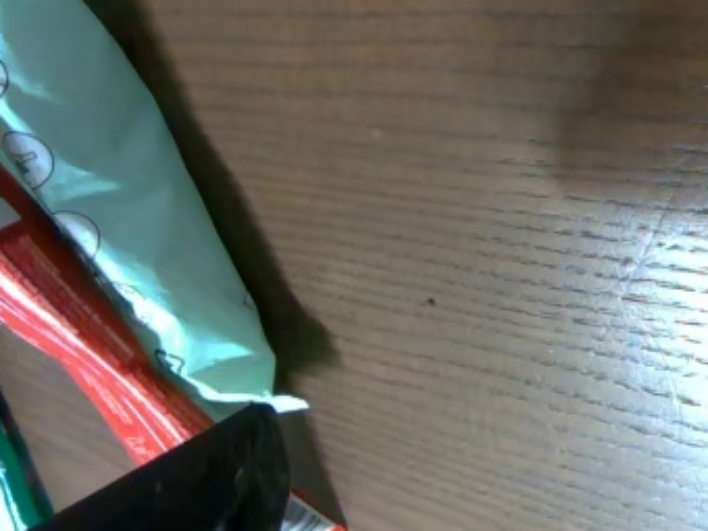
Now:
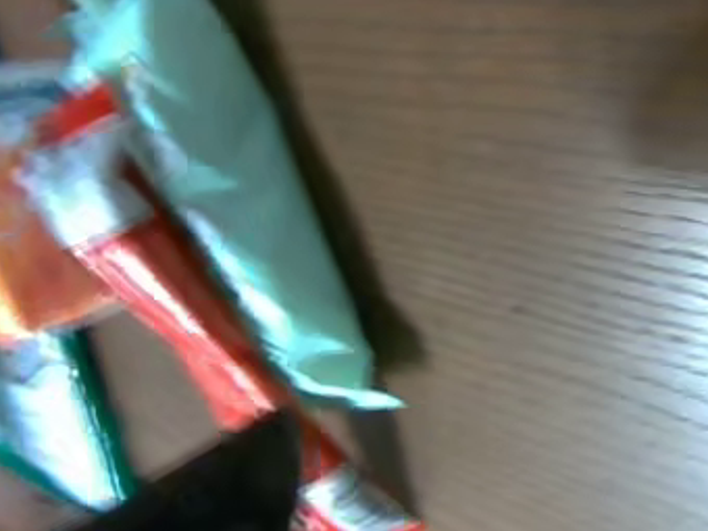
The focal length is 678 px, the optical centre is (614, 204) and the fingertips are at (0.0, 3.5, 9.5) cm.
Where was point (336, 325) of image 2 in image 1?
[235, 329]
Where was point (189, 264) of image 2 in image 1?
[67, 274]
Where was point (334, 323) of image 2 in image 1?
[232, 327]
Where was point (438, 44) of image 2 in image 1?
[321, 30]
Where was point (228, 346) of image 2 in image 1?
[117, 358]
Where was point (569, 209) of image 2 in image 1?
[471, 196]
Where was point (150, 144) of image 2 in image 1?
[18, 148]
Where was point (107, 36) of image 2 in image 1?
out of view
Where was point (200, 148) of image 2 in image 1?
[74, 150]
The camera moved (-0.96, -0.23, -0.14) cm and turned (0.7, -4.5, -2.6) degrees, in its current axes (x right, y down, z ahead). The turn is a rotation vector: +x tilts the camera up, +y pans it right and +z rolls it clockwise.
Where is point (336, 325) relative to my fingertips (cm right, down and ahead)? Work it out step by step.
Same point in image 1: (235, 329)
Lens distortion: small
Corrected for the turn = (235, 329) rotated by (-0.7, 4.5, 2.6) degrees = (296, 317)
Parallax in x = 296 - 336 = -40 px
Pixels from centre = 296 - 614 = -318 px
Depth = (focal length * move right - pixels from centre * move ahead) / parallax = (678 * (-0.96) - (-318) * (-0.14)) / (-40) = (-650.88 - 44.52) / (-40) = -695.4 / (-40) = 17.4 cm
Right of the camera = (x - centre x) * depth / focal length = (336 - 614) * 17.4 / 678 = -7.1 cm
Down from the camera = (y - centre y) * depth / focal length = (325 - 204) * 17.4 / 678 = 3.1 cm
Offset = (right, down, depth) - fingertips = (-7.1, 3.1, 17.4) - (0.0, 3.5, 9.5) = (-7.1, -0.4, 7.9) cm
Between the fingers? no
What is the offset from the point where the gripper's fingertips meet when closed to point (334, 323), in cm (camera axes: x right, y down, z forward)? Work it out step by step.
Same point in image 1: (232, 327)
Lens distortion: small
Corrected for the turn = (232, 327) rotated by (-0.7, 4.5, 2.6) degrees = (294, 315)
Parallax in x = 294 - 334 = -40 px
Pixels from centre = 294 - 614 = -320 px
Depth = (focal length * move right - pixels from centre * move ahead) / parallax = (678 * (-0.96) - (-320) * (-0.14)) / (-40) = (-650.88 - 44.8) / (-40) = -695.68 / (-40) = 17.4 cm
Right of the camera = (x - centre x) * depth / focal length = (334 - 614) * 17.4 / 678 = -7.2 cm
Down from the camera = (y - centre y) * depth / focal length = (323 - 204) * 17.4 / 678 = 3.1 cm
Offset = (right, down, depth) - fingertips = (-7.2, 3.1, 17.4) - (0.0, 3.5, 9.5) = (-7.2, -0.4, 7.9) cm
Between the fingers? no
